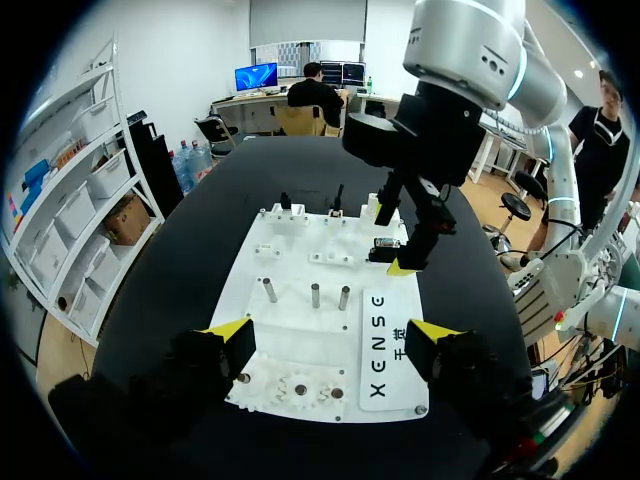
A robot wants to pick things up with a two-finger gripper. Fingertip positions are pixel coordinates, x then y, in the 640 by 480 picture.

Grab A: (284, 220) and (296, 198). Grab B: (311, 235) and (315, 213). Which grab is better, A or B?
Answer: A

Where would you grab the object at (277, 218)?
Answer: [[260, 211], [315, 212]]

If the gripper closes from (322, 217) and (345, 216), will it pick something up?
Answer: Yes

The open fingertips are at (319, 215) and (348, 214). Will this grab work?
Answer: Yes

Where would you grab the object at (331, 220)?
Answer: [[321, 215], [346, 214]]

